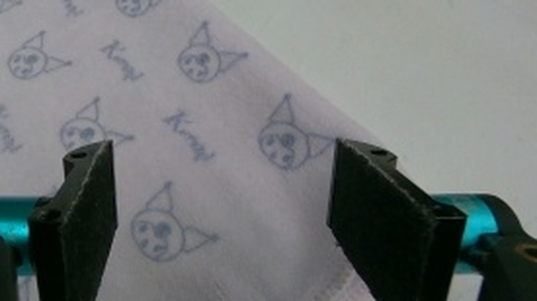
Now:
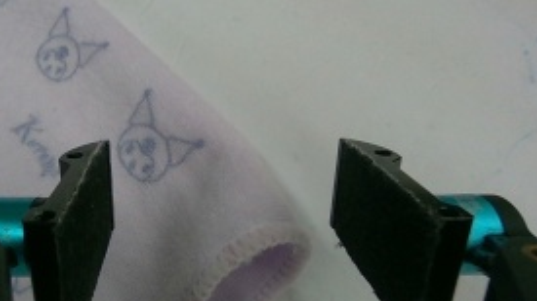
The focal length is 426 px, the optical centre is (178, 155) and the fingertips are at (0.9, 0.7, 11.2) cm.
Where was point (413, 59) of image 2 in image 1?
[499, 84]
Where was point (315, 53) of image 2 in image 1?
[416, 74]
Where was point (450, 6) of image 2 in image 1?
[528, 40]
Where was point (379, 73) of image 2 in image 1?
[471, 94]
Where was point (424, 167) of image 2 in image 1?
[513, 173]
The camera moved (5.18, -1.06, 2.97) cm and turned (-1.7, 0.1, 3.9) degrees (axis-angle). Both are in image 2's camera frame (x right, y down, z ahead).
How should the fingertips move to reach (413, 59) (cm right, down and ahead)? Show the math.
In image 1: (499, 84)
Lens distortion: small
With the camera's turn undone = (499, 84) rotated by (1.7, -0.1, -3.9) degrees = (494, 49)
Disparity in x = 494 - 413 = 81 px
Pixels from centre = 494 - 178 = 316 px
Depth = (focal length · move right - pixels from centre · move ahead) / disparity = (426 · 5.18 - 316 · 2.97) / 81 = (2206.68 - 938.52) / 81 = 1268.16 / 81 = 15.7 cm
Right of the camera = (x - centre x) · depth / focal length = (413 - 178) · 15.7 / 426 = 8.7 cm
Down from the camera = (y - centre y) · depth / focal length = (59 - 155) · 15.7 / 426 = -3.5 cm
From the fingertips = (right, down, depth) - fingertips = (8.7, -3.5, 15.7) - (0.9, 0.7, 11.2) = (7.8, -4.2, 4.5) cm
Between the fingers? no
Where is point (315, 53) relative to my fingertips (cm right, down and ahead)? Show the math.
In image 1: (416, 74)
Lens distortion: small
With the camera's turn undone = (416, 74) rotated by (1.7, -0.1, -3.9) degrees = (410, 45)
Disparity in x = 410 - 315 = 95 px
Pixels from centre = 410 - 178 = 232 px
Depth = (focal length · move right - pixels from centre · move ahead) / disparity = (426 · 5.18 - 232 · 2.97) / 95 = (2206.68 - 689.04) / 95 = 1517.64 / 95 = 16.0 cm
Right of the camera = (x - centre x) · depth / focal length = (315 - 178) · 16.0 / 426 = 5.1 cm
Down from the camera = (y - centre y) · depth / focal length = (53 - 155) · 16.0 / 426 = -3.8 cm
From the fingertips = (right, down, depth) - fingertips = (5.1, -3.8, 16.0) - (0.9, 0.7, 11.2) = (4.2, -4.5, 4.8) cm
Between the fingers? no
